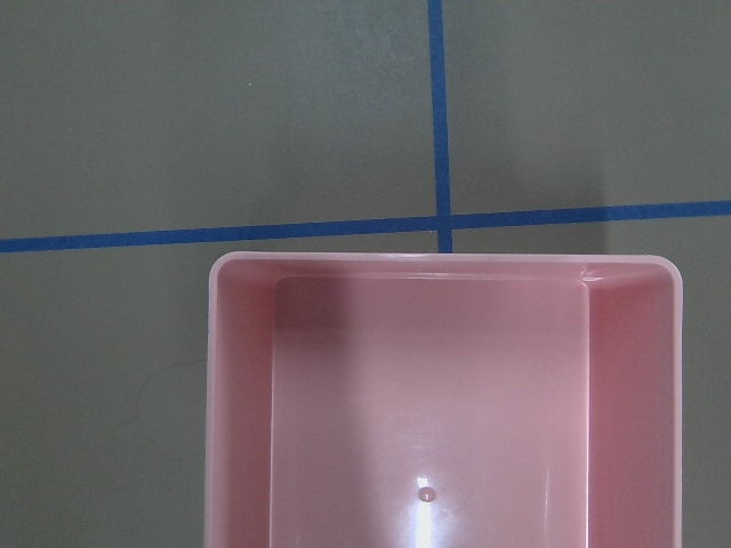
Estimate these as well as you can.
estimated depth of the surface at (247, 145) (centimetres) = 38.9
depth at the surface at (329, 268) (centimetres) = 34.0
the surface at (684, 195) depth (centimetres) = 36.8
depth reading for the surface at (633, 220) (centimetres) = 37.0
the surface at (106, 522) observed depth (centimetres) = 39.3
